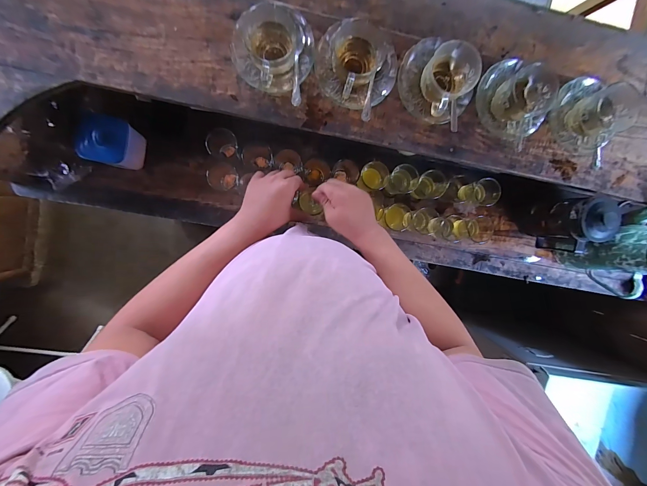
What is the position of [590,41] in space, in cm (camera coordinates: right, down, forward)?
(62.2, -46.9, 65.8)

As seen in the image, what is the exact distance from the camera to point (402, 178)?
2.132ft

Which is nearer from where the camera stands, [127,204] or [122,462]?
[122,462]

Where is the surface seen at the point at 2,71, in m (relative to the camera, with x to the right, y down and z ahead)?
(-0.529, -0.283, 0.466)

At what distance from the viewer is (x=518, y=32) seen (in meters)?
0.658

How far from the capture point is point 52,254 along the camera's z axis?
128.5cm

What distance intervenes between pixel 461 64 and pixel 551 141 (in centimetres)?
23.6

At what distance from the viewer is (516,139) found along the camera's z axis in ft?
1.693

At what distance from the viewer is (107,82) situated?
1.567ft

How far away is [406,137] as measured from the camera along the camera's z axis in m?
0.520

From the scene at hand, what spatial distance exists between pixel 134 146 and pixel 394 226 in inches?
22.75

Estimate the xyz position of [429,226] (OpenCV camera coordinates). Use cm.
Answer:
(24.8, -3.9, 66.0)

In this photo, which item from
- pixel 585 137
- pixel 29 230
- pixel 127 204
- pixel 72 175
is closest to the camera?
pixel 585 137

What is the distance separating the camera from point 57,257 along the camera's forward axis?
1294mm

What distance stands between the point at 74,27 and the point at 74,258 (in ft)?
3.990

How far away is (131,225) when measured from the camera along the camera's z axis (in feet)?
4.462

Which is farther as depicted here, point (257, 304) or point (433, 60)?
point (433, 60)

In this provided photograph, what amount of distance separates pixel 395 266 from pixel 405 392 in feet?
0.936

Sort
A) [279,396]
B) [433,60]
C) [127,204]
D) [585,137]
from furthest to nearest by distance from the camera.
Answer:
[127,204] > [585,137] > [433,60] > [279,396]

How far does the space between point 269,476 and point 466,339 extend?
37.5 cm

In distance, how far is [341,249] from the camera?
438mm

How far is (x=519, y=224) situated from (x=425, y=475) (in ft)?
2.245

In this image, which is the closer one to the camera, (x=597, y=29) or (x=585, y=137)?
(x=585, y=137)
